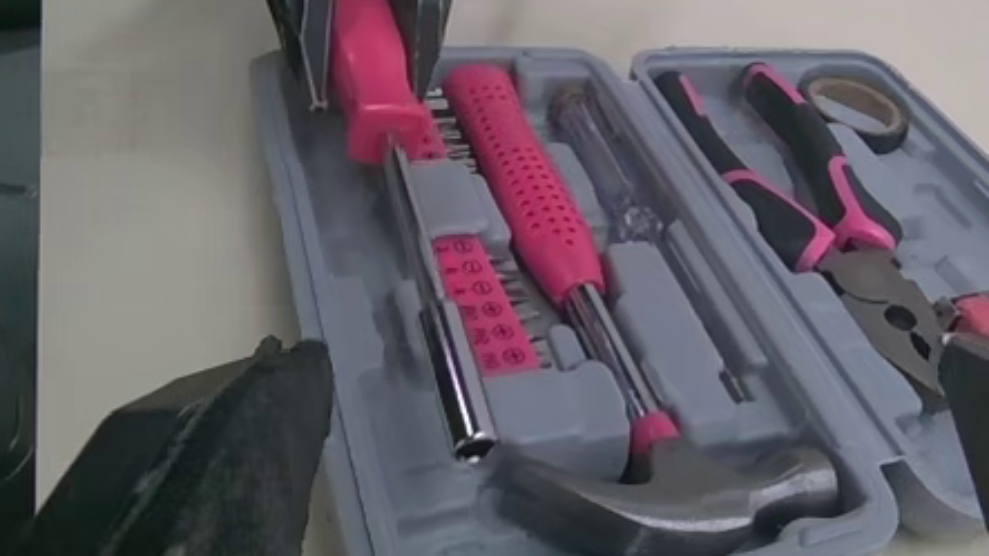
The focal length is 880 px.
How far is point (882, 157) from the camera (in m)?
0.315
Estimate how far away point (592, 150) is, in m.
0.275
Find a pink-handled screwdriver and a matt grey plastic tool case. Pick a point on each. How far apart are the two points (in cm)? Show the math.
Pink-handled screwdriver: pixel (557, 246), depth ≈ 23.3 cm
Matt grey plastic tool case: pixel (749, 347), depth ≈ 21.7 cm
Difference in the image plane ≈ 5.4 cm
Depth difference = 23.3 - 21.7 = 1.6 cm
Total distance = √(difference in the image plane² + depth difference²) = √(5.4² + 1.6²) = 5.6 cm
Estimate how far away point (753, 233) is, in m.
0.249
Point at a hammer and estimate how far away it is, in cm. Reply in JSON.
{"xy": [679, 505], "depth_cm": 17.8}
